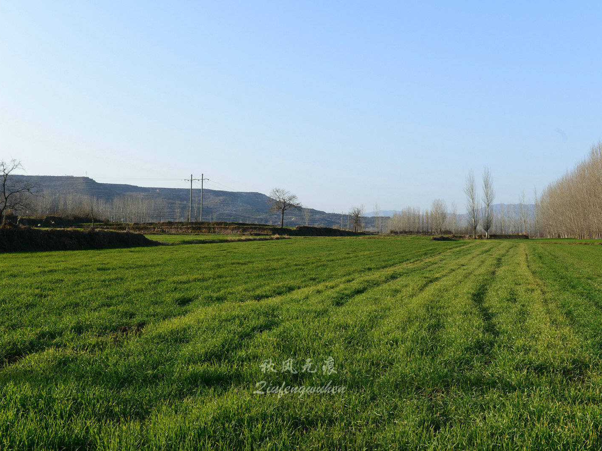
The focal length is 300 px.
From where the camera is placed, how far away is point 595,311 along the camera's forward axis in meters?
7.32

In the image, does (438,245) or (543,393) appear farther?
(438,245)

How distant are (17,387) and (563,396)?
6.08m

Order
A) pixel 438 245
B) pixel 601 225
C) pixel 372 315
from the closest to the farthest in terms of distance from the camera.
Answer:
pixel 372 315, pixel 438 245, pixel 601 225

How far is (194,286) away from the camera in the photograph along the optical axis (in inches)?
378

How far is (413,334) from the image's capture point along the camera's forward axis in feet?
17.6

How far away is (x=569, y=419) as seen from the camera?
301 cm

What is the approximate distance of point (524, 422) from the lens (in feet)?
9.71

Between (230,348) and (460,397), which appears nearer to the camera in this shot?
(460,397)

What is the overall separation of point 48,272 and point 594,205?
307 ft

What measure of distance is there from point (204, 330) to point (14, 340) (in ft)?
9.38

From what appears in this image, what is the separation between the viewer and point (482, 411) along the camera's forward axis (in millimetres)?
3230

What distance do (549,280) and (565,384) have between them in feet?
35.0

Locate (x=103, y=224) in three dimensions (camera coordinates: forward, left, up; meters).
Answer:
(60.91, 39.74, 0.09)

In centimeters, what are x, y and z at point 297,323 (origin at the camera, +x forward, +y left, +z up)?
(595, 7, -192)

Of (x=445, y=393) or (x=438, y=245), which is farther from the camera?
(x=438, y=245)

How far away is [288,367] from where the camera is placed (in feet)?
13.3

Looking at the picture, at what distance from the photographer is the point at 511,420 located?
298cm

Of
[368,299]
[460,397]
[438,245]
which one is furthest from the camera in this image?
[438,245]

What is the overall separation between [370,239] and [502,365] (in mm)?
44891

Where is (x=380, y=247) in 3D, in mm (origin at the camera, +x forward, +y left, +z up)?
(30115, -7787, -2210)

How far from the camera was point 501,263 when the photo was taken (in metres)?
18.1

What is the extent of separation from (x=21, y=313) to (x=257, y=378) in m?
5.75
